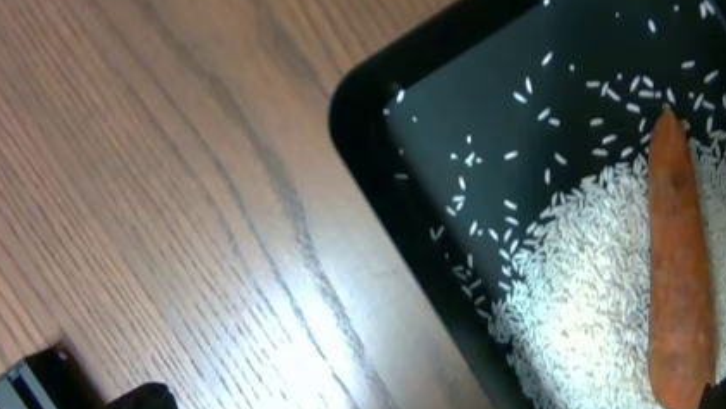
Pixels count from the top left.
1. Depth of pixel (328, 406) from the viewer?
Depth: 28.1 centimeters.
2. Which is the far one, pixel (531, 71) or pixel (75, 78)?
That would be pixel (75, 78).
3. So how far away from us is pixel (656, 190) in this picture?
It's roughly 22.5 centimeters from the lens.
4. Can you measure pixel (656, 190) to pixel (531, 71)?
It's about 7.7 centimeters.
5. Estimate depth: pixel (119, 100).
29.9 centimeters.
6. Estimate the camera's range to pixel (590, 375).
The depth is 24.4 centimeters.
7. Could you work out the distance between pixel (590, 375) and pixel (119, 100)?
It comes to 26.6 centimeters.
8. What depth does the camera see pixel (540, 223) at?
Roughly 25.1 centimeters from the viewpoint.
